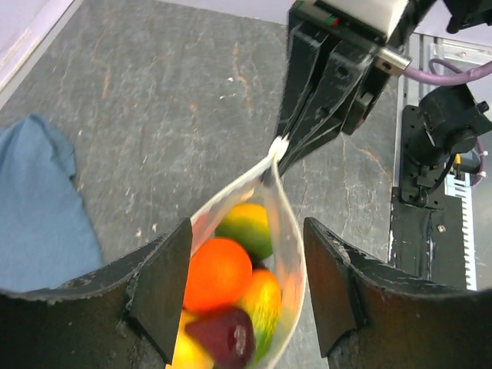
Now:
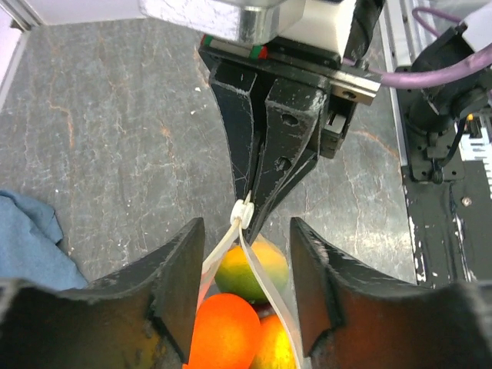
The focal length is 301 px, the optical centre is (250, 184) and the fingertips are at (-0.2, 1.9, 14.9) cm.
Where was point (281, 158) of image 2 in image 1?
[322, 108]
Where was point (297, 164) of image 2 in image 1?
[327, 123]
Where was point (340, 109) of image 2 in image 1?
[370, 88]
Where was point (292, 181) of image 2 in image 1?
[316, 142]
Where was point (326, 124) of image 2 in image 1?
[358, 96]
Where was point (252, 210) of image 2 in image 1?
[286, 147]
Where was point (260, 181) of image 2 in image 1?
[299, 125]
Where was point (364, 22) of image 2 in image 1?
[403, 31]
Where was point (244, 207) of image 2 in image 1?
[281, 143]
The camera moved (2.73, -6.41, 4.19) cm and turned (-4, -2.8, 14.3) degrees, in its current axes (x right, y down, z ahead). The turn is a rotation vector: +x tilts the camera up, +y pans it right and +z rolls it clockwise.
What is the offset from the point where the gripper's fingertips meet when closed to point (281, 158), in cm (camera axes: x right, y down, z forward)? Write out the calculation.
In image 1: (322, 108)
Lens distortion: small
Without the rotation = (322, 108) rotated by (4, 2.8, -14.3) degrees = (315, 66)
Parallax in y = 66 - 158 = -92 px
Pixels from centre = 66 - 184 = -118 px
Depth = (focal length * move down - pixels from centre * move ahead) / parallax = (301 * (-6.41) - (-118) * 4.19) / (-92) = (-1929.41 - (-494.42)) / (-92) = -1434.99 / (-92) = 15.6 cm
Right of the camera = (x - centre x) * depth / focal length = (281 - 250) * 15.6 / 301 = 1.6 cm
Down from the camera = (y - centre y) * depth / focal length = (158 - 184) * 15.6 / 301 = -1.3 cm
Offset = (right, down, depth) - fingertips = (1.6, -1.3, 15.6) - (-0.2, 1.9, 14.9) = (1.8, -3.2, 0.7) cm
Between the fingers? no
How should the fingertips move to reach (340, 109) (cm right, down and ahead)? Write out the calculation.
In image 1: (370, 88)
Lens distortion: small
Without the rotation = (370, 88) rotated by (4, 2.8, -14.3) degrees = (359, 32)
Parallax in y = 32 - 109 = -77 px
Pixels from centre = 32 - 184 = -152 px
Depth = (focal length * move down - pixels from centre * move ahead) / parallax = (301 * (-6.41) - (-152) * 4.19) / (-77) = (-1929.41 - (-636.88)) / (-77) = -1292.53 / (-77) = 16.8 cm
Right of the camera = (x - centre x) * depth / focal length = (340 - 250) * 16.8 / 301 = 5.0 cm
Down from the camera = (y - centre y) * depth / focal length = (109 - 184) * 16.8 / 301 = -4.2 cm
Offset = (right, down, depth) - fingertips = (5.0, -4.2, 16.8) - (-0.2, 1.9, 14.9) = (5.2, -6.1, 1.9) cm
Between the fingers? no
